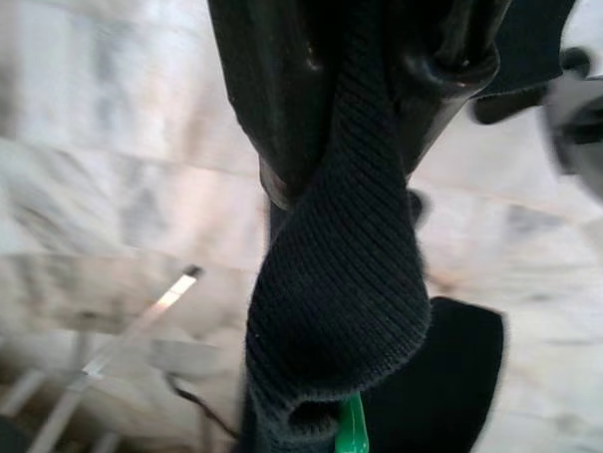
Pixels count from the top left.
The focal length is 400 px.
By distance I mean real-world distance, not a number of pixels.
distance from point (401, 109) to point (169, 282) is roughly 40.5in
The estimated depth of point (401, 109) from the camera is 2.4in.
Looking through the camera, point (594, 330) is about 35.9in away.
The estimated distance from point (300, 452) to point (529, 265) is 37.1in.
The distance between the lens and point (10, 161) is 35.6in.
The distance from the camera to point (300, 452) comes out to 2.9in.
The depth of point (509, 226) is 32.4in.
